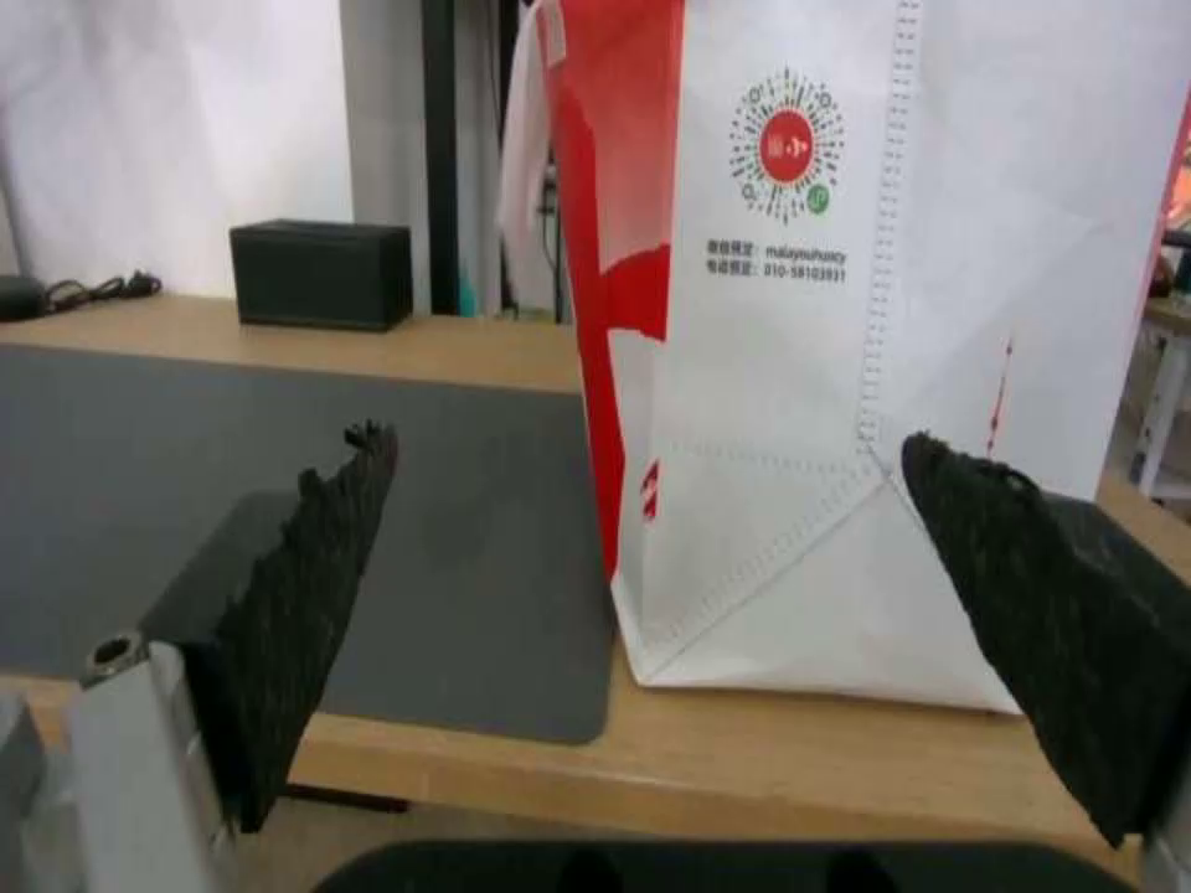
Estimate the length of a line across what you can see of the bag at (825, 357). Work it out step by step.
Physical size ~ 23.9 cm
Edges: (582, 357), (1130, 357)
Apparent size = 1130 - 582 = 548 px
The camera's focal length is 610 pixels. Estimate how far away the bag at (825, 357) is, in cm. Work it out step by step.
Distance = focal length * physical size / apparent size = 610 * 23.9 / 548 = 26.6 cm
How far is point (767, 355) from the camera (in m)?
0.257
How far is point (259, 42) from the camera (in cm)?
83.3
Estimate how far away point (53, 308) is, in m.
0.813
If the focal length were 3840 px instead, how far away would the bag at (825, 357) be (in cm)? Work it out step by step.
Distance = focal length * physical size / apparent size = 3840 * 23.9 / 548 = 167.5 cm
